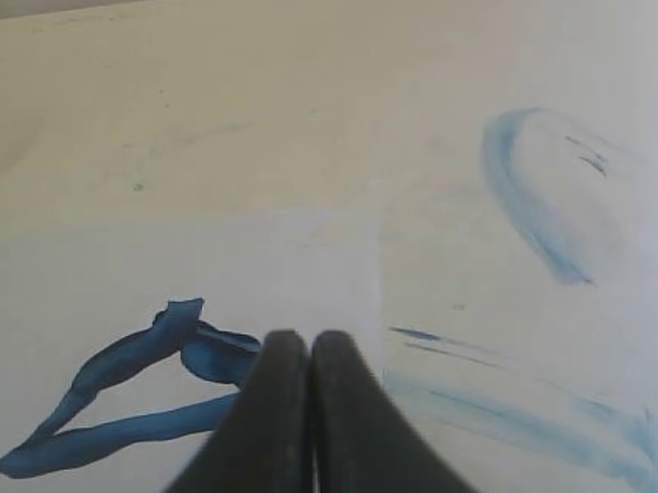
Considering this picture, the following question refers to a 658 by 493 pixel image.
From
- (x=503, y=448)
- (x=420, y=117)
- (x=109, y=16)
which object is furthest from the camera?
(x=109, y=16)

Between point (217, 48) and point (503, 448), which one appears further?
point (217, 48)

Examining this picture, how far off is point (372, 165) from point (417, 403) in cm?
17.4

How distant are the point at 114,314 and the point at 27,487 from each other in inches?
3.64

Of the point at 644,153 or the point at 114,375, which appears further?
the point at 644,153

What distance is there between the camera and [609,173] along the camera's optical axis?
417 millimetres

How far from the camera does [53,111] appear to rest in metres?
0.544

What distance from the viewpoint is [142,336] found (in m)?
0.356

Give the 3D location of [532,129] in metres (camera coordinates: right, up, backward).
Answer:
(0.121, 0.070, -0.458)

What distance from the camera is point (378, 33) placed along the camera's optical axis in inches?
23.22

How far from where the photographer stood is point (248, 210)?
42.4 centimetres

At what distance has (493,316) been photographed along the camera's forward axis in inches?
13.53

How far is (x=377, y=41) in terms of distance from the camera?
57.8 cm

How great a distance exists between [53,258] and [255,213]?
0.365 ft

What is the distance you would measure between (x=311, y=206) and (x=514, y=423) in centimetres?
17.0

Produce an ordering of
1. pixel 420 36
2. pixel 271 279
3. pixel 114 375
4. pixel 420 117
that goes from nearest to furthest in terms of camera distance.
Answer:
pixel 114 375
pixel 271 279
pixel 420 117
pixel 420 36

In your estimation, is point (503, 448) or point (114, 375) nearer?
point (503, 448)

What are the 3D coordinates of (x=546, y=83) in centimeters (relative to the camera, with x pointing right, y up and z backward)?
(14.1, 10.6, -49.9)

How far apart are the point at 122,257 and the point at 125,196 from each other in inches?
2.27

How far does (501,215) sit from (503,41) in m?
0.208

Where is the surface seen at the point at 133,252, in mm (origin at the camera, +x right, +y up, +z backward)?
(-104, -3, -406)

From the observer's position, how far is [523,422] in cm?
30.0

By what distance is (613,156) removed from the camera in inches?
16.87
